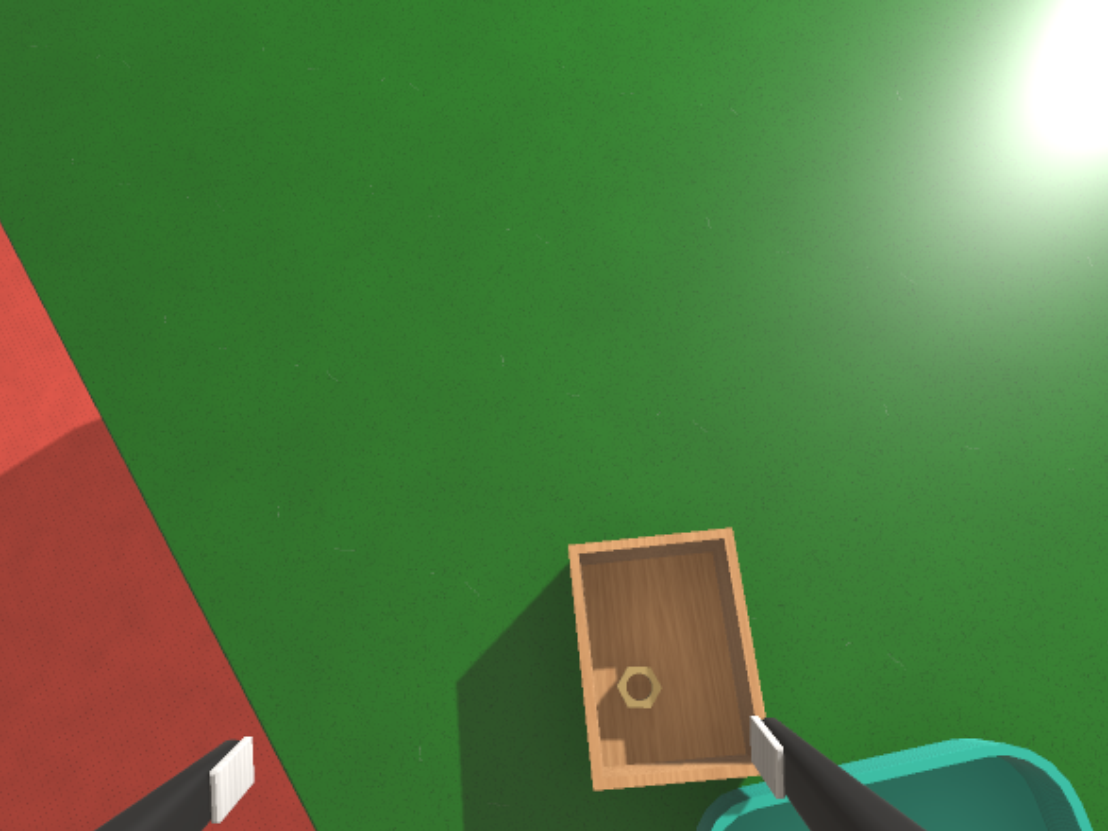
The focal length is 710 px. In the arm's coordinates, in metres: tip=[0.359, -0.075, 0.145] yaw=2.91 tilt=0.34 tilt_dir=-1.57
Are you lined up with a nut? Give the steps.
Nut: pixel (654, 688)
Where the gripper would land: (562, 706)
Error right in the picture ≈ 0.047 m
Error up in the picture ≈ 0.007 m
Picture right, in the arm's axes = (cos(yaw), sin(yaw)) = (cos(2.91), sin(2.91)) = (-0.973, 0.230)
Picture up, in the arm's axes = (-sin(yaw), cos(yaw)) = (-0.230, -0.973)
Move = error right · picture right + error up · picture up = 0.047 · (-0.973, 0.230) + 0.007 · (-0.230, -0.973) = (-0.047, 0.004) m
New position = tip + move = (0.359, -0.075) + (-0.047, 0.004) = (0.312, -0.071) m
Distance to move = √((-0.047)² + 0.004²) = 0.047 m
Lined up (within 0.02 m)? 0.047 ≥ 0.02, so no
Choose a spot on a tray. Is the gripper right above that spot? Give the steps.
Tray: pixel (686, 650)
Where the gripper would land: (562, 706)
Error right in the picture ≈ 0.065 m
Error up in the picture ≈ 0.025 m
Picture right, in the arm's axes = (cos(yaw), sin(yaw)) = (cos(2.91), sin(2.91)) = (-0.973, 0.230)
Picture up, in the arm's axes = (-sin(yaw), cos(yaw)) = (-0.230, -0.973)
Move = error right · picture right + error up · picture up = 0.065 · (-0.973, 0.230) + 0.025 · (-0.230, -0.973) = (-0.069, -0.009) m
New position = tip + move = (0.359, -0.075) + (-0.069, -0.009) = (0.290, -0.084) m
Distance to move = √((-0.069)² + (-0.009)²) = 0.070 m
Lined up (within 0.02 m)? 0.070 ≥ 0.02, so no
